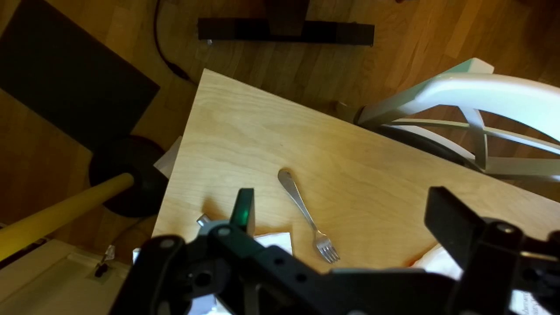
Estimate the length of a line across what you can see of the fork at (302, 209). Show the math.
Physical size ≈ 20.5 cm
Edges: (279, 171), (334, 262)
Size in pixels = √((334 - 279)² + (262 - 171)²) = 106 px
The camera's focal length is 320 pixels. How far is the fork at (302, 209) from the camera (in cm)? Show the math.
Distance from the camera = focal length · physical size / size in pixels = 320 · 20.5 / 106 = 61.9 cm
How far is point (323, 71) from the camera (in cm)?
120.2
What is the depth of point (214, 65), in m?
1.213
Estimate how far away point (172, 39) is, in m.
1.201
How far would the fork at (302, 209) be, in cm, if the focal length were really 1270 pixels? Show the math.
Distance from the camera = focal length · physical size / size in pixels = 1270 · 20.5 / 106 = 245.6 cm
